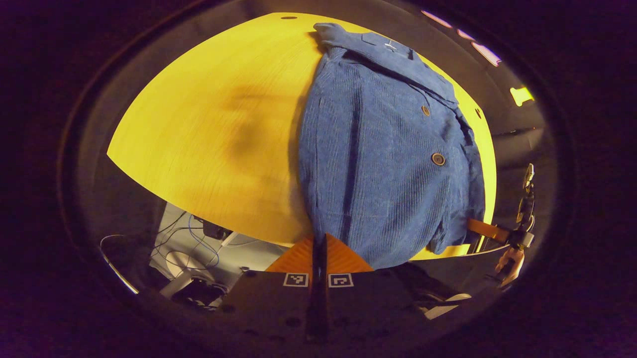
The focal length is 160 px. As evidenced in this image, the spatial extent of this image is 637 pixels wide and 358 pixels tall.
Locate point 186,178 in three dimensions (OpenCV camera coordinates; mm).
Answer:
(-153, -6, 137)

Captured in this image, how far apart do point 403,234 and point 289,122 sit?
188 mm

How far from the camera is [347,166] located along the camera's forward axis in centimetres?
15.9

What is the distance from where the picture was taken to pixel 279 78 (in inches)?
6.40

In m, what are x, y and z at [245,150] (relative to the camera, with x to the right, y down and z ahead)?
(-0.077, -0.039, 0.151)

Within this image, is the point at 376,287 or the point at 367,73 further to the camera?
the point at 367,73

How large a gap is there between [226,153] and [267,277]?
0.464 ft

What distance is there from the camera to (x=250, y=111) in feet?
0.504

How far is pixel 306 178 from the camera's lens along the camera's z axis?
0.150m

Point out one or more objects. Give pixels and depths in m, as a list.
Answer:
- yellow wood-grain worktop (213, 129): 0.145 m
- blue ribbed corduroy garment (378, 163): 0.160 m

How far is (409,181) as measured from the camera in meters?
0.161

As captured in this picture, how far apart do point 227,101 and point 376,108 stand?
188mm

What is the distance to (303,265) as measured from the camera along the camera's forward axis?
92 millimetres

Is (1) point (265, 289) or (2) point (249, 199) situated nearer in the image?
(1) point (265, 289)

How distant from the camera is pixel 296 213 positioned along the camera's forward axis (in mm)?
156

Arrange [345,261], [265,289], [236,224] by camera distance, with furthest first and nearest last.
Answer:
[236,224], [345,261], [265,289]

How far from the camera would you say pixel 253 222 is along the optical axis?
14.8cm
